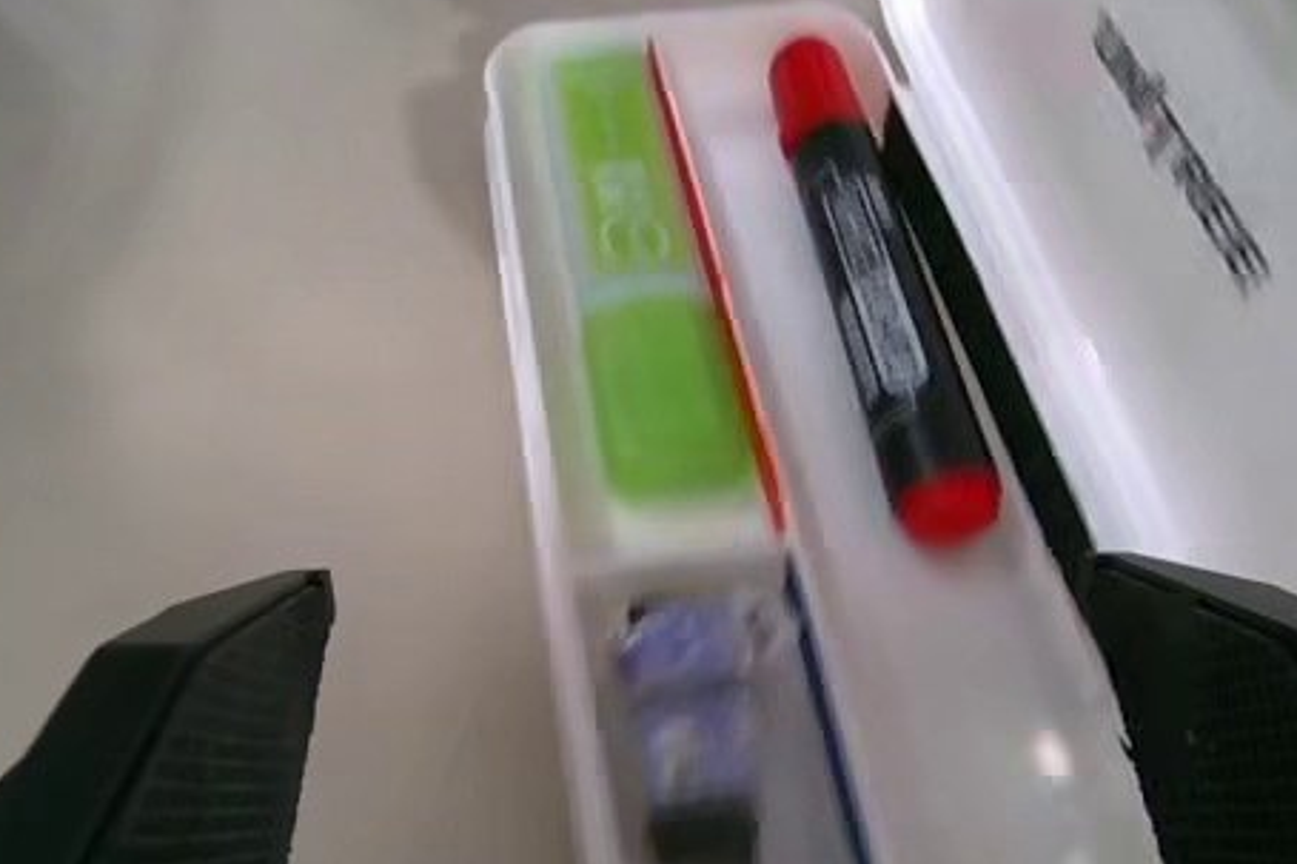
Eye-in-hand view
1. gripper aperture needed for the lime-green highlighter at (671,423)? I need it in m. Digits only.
0.022
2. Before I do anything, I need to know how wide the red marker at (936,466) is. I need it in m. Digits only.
0.016
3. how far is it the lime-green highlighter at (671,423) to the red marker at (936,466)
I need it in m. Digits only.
0.043
